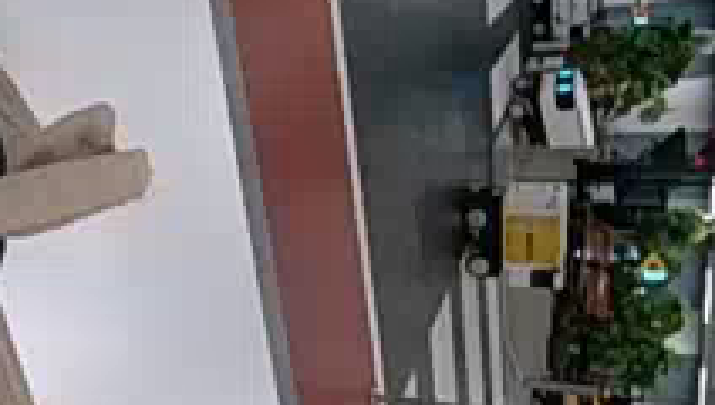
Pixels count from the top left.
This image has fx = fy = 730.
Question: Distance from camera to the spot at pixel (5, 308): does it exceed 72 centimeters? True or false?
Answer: false

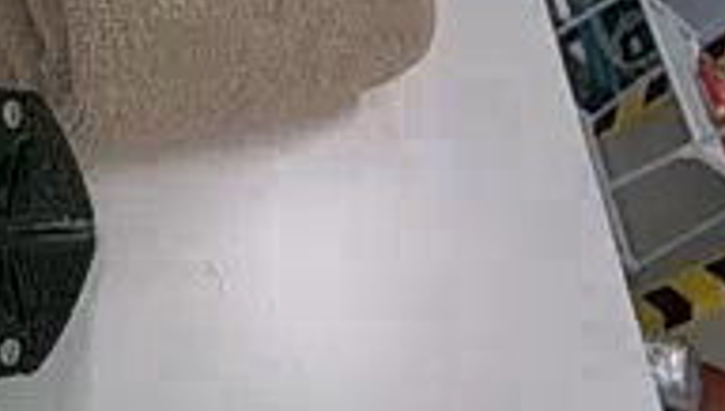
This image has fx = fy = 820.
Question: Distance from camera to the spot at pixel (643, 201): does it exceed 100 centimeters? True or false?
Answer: true

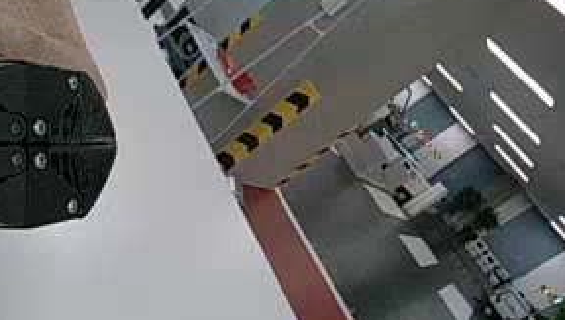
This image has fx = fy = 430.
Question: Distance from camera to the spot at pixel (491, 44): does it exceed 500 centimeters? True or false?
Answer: true

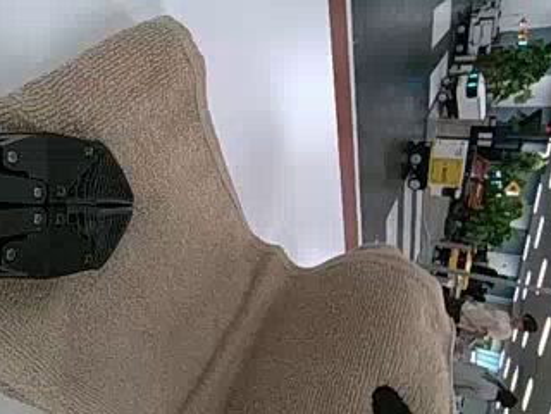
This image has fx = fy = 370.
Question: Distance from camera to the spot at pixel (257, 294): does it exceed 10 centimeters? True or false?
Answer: true

